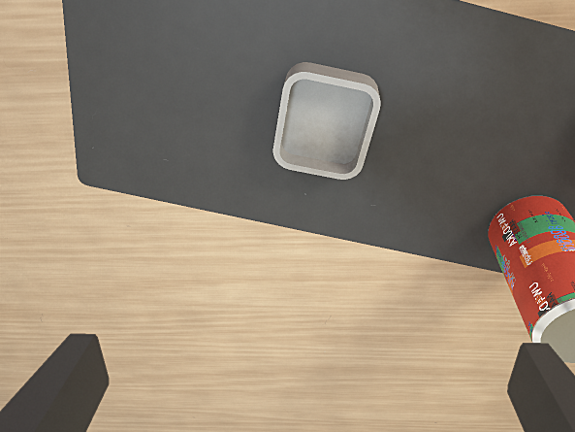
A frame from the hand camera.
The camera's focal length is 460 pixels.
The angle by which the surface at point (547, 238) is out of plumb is 0°.
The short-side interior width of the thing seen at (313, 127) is 2.3 inches.
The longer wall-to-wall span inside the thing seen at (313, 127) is 2.6 inches.
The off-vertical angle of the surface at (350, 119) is 90°.
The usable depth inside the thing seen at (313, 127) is 0.6 inches.
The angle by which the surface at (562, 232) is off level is 90°.
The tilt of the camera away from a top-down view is 36°.
